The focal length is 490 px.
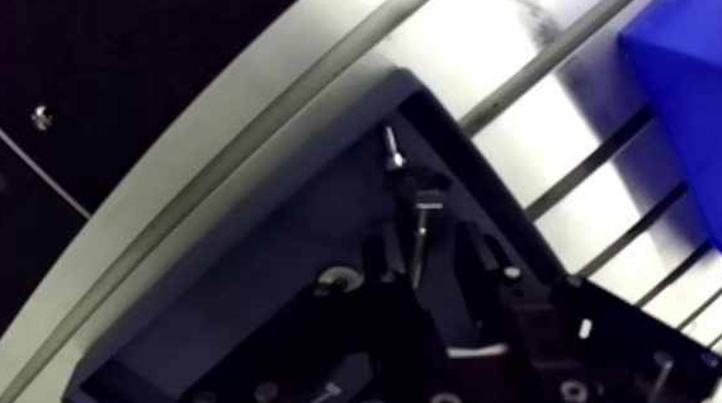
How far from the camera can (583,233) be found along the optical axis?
0.203m

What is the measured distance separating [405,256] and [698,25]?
136 millimetres

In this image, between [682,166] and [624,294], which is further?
[624,294]

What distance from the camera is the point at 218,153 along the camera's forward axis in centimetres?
17.5

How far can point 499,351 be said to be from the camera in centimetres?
11.0

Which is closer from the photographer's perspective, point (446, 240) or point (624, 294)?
point (446, 240)

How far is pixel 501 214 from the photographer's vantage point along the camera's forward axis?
17.6 cm

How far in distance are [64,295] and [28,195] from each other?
121.5cm

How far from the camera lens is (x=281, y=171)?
17.6cm

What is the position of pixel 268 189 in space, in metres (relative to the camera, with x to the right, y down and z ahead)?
(-0.034, -0.004, 0.178)

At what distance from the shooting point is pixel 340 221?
18.1 centimetres

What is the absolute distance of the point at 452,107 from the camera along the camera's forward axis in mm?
171

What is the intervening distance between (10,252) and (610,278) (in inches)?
58.58

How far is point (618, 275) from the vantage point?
218mm

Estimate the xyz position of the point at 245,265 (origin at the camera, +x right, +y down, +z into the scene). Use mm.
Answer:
(-45, 25, 186)

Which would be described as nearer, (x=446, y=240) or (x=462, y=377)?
(x=462, y=377)

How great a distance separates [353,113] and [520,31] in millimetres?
68

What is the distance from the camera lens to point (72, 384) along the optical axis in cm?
18.1

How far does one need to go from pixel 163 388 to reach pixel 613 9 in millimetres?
264

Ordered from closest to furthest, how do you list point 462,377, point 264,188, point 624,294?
point 462,377 < point 264,188 < point 624,294

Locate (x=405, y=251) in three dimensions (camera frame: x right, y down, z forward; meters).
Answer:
(0.016, 0.019, 0.180)

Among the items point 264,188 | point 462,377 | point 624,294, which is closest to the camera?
point 462,377
